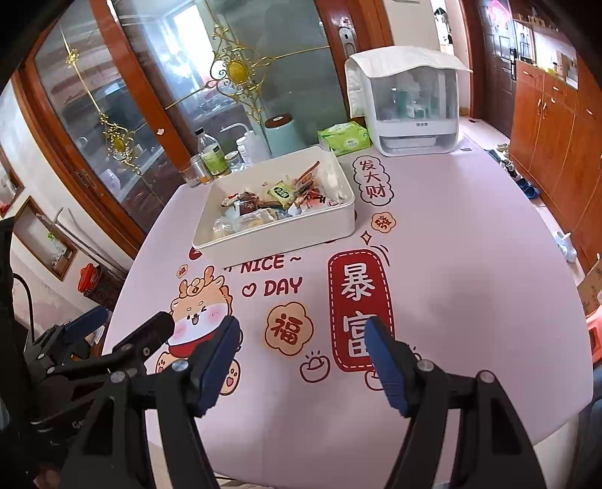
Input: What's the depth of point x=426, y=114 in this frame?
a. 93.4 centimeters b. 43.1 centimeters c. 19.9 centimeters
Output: b
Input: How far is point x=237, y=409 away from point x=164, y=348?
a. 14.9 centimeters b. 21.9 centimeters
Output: b
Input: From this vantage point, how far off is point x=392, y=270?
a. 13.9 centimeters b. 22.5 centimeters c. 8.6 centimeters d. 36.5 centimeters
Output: d
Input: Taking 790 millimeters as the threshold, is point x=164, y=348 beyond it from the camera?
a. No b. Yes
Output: a
